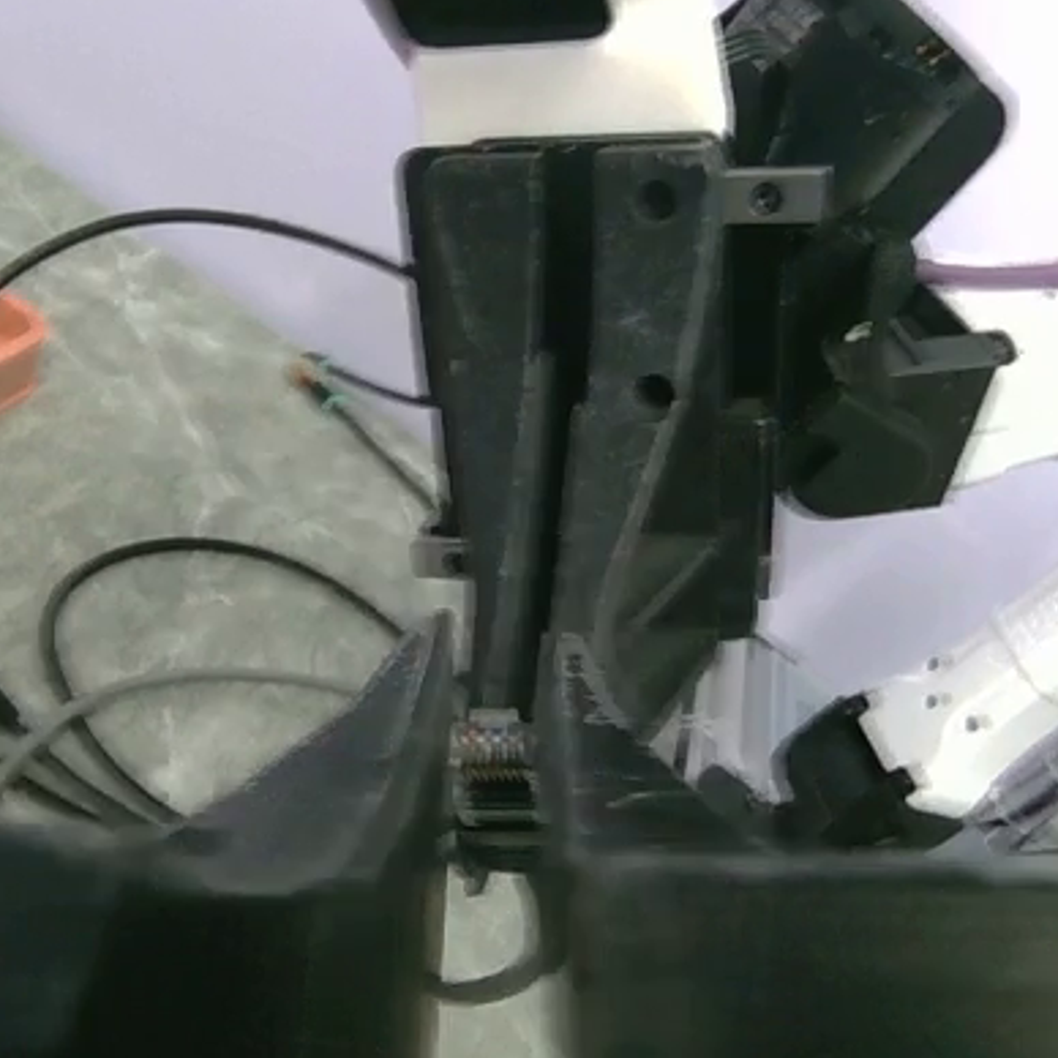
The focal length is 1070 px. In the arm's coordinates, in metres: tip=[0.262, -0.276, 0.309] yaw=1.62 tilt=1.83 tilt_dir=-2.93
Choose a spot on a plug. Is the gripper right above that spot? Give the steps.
Plug: pixel (492, 767)
Where the gripper would land: below the picture
Gap right in the picture ≈ 0.006 m
Gap up in the picture ≈ -0.008 m (measured in the arm's xy plane; from this camera angle, the point appears above the landing spot)
Picture right, in the arm's axes = (cos(yaw), sin(yaw)) = (cos(1.62), sin(1.62)) = (-0.049, 0.999)
Picture up, in the arm's axes = (-sin(yaw), cos(yaw)) = (-0.999, -0.049)
Move = gap right × picture right + gap up × picture up = 0.006 × (-0.049, 0.999) + (-0.008) × (-0.999, -0.049) = (0.008, 0.006) m
Goal = tip + move = (0.262, -0.276) + (0.008, 0.006) = (0.270, -0.270) m
Length of the move = √(0.008² + 0.006²) = 0.010 m
Lined up (within 0.02 m)? 0.010 < 0.02, so yes
